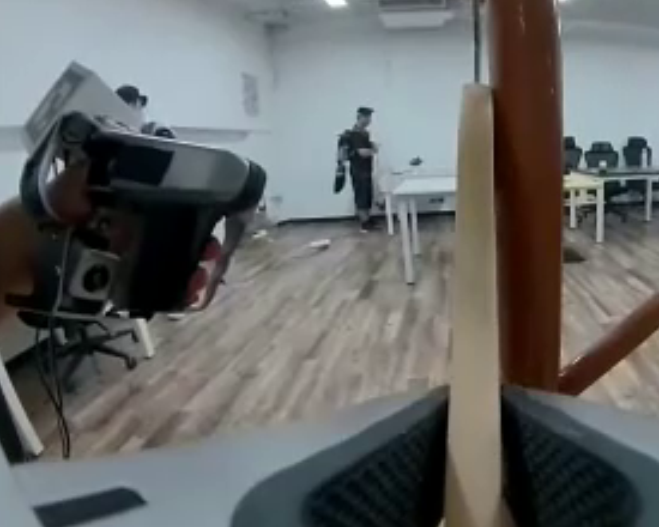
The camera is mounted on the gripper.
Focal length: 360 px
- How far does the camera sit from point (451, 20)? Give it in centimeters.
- From the lens, point (451, 20) is about 402 centimetres away.
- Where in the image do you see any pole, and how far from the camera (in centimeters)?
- (521, 73), 11 centimetres
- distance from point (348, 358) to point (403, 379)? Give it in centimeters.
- The 3D distance between point (348, 358) and point (403, 379) comes to 37 centimetres.
